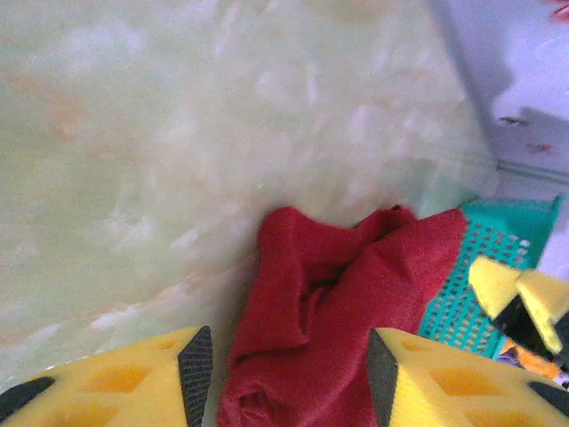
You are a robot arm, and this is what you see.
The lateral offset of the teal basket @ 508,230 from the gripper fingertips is 26.2 centimetres right.
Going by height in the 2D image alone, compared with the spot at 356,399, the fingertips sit higher.
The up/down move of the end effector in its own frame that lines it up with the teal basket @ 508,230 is 14.8 centimetres down.
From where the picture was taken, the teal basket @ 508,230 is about 41.5 centimetres away.
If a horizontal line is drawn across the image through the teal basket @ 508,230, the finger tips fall below it.
